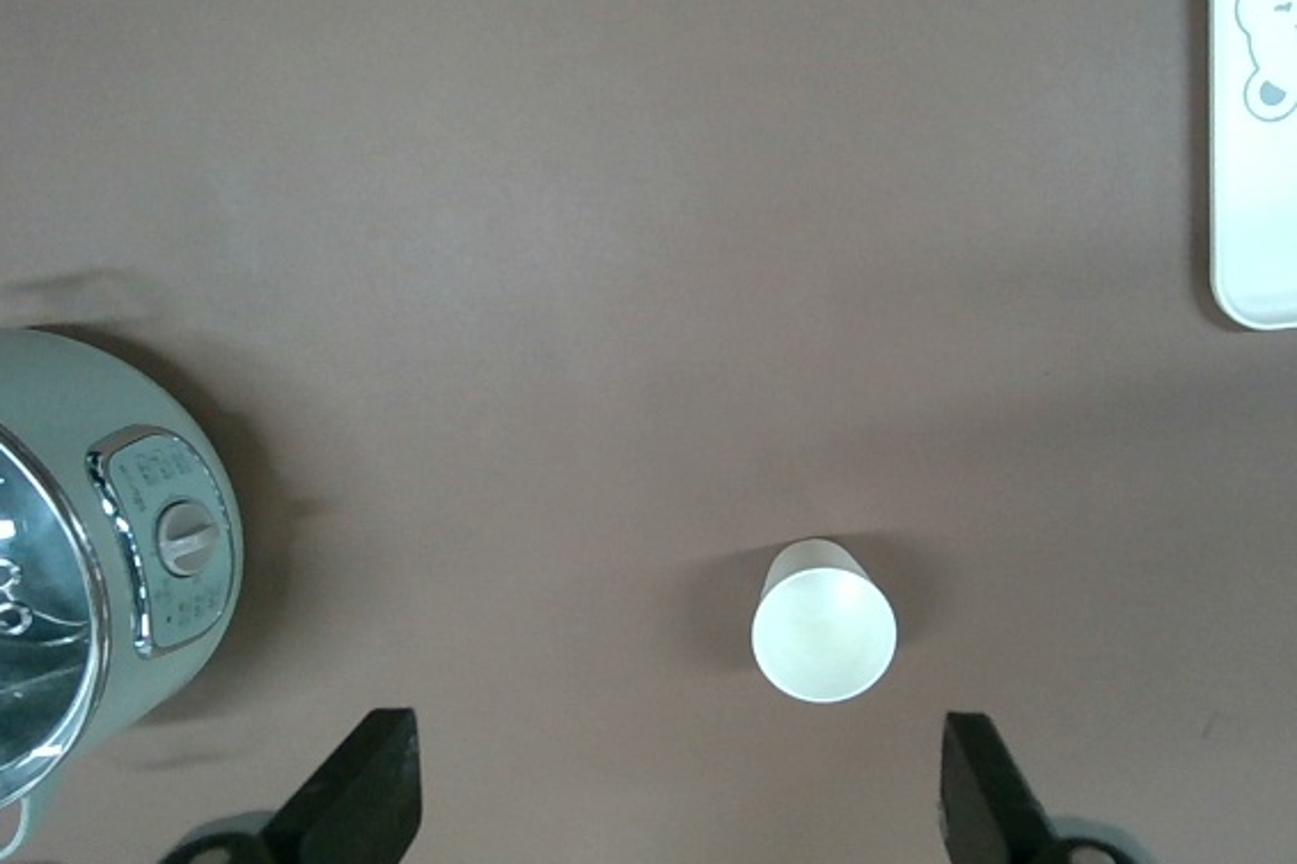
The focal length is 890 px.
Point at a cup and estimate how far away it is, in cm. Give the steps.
Position in the image: (823, 633)
Edge pixels: (768, 577), (872, 681)
Apparent span = √((872 - 768)² + (681 - 577)²) = 147 px
True span ≈ 7.7 cm
Depth = focal length · true span / apparent span = 890 · 7.7 / 147 = 46.6 cm
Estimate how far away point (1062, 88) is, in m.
0.498
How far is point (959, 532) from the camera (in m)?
0.547
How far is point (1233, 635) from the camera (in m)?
0.555
